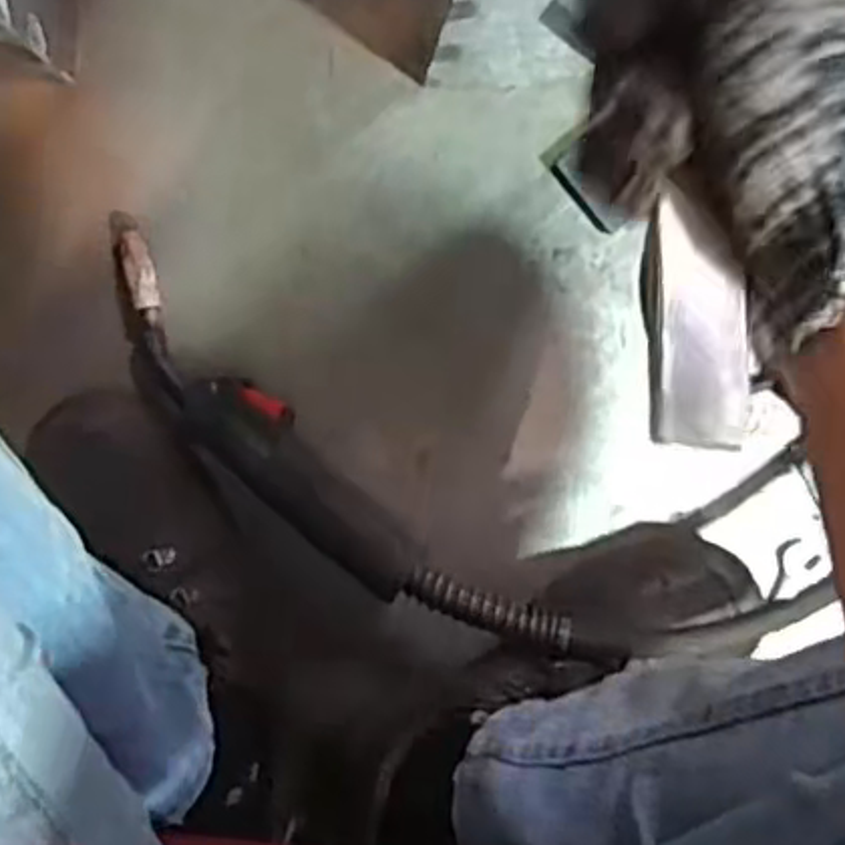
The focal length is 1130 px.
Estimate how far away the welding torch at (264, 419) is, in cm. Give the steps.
Endpoints: (109, 224), (571, 648)
True size ≈ 38.3 cm
Size in the image = √((571 - 109)² + (648 - 224)²) = 627 px
Depth = focal length × true size / size in the image = 1130 × 38.3 / 627 = 69.0 cm
